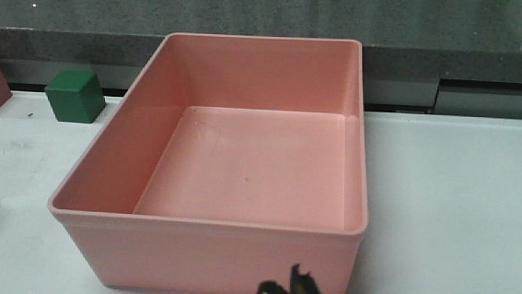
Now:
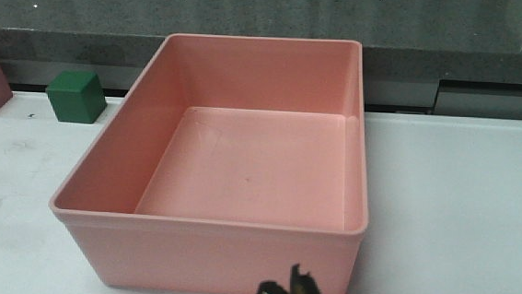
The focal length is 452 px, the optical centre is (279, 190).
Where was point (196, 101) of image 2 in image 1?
[195, 101]
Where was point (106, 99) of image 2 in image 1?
[105, 98]
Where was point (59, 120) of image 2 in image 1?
[58, 119]
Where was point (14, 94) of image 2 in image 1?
[13, 94]
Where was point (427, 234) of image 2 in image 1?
[427, 234]
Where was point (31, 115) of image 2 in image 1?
[30, 115]
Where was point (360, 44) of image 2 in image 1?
[360, 43]
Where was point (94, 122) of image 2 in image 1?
[93, 121]
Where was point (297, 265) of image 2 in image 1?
[297, 266]
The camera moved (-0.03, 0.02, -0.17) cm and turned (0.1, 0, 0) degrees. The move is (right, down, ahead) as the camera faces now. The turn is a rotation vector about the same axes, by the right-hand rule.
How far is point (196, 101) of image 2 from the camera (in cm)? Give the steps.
In image 1: (195, 101)
Lens distortion: small
Corrected for the turn = (195, 101) rotated by (-0.1, 0, 0) degrees = (195, 102)
Disparity in x = 195 - 196 = -1 px, too small to triangulate
Depth ~ 62.0 cm
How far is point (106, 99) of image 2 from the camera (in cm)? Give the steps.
In image 1: (105, 98)
Lens distortion: small
Corrected for the turn = (105, 98) rotated by (-0.1, 0, 0) degrees = (105, 99)
Disparity in x = 105 - 106 = -1 px, too small to triangulate
Depth ~ 64.7 cm
